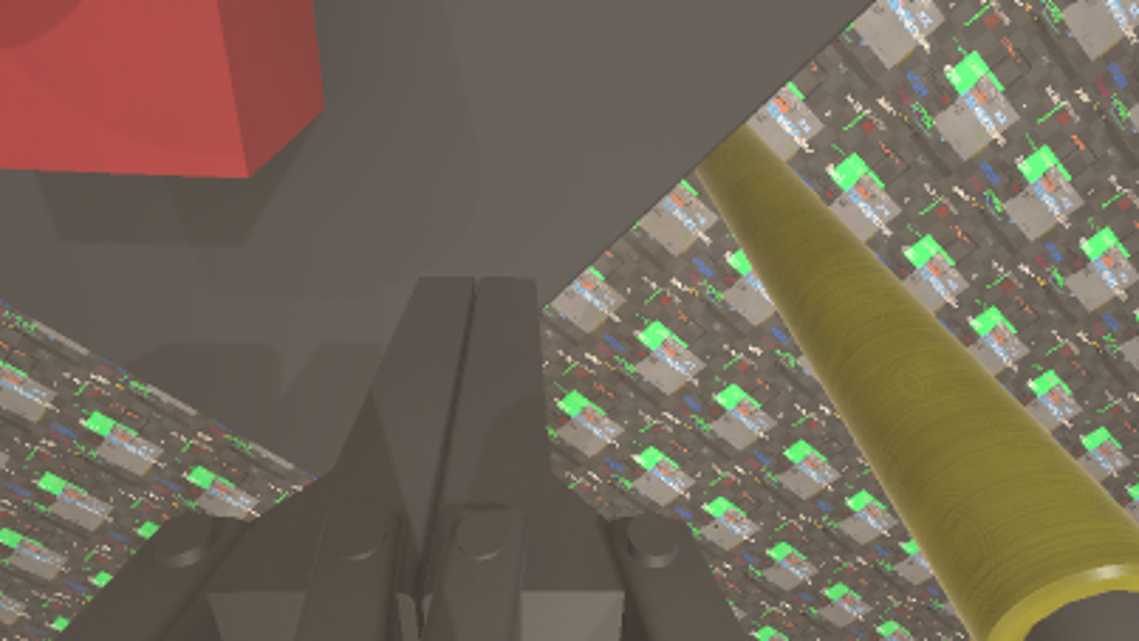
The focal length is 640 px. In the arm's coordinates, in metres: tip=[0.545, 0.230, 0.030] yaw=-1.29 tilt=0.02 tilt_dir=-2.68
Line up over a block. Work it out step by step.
Block: at (114, 21)
Where the gripper would land: (506, 148)
Error right in the picture: about -0.071 m
Error up in the picture: about 0.043 m
Picture right, in the arm's axes = (cos(yaw), sin(yaw)) = (cos(-1.29), sin(-1.29)) = (0.277, -0.961)
Picture up, in the arm's axes = (-sin(yaw), cos(yaw)) = (0.961, 0.277)
Move = error right * picture right + error up * picture up = -0.071 * (0.277, -0.961) + 0.043 * (0.961, 0.277) = (0.022, 0.080) m
Target = tip + move = (0.545, 0.230) + (0.022, 0.080) = (0.567, 0.310) m
Length of the move = sqrt(0.022^2 + 0.080^2) = 0.083 m
Lined up to begin with (within 0.02 m)? 0.083 >= 0.02, so no
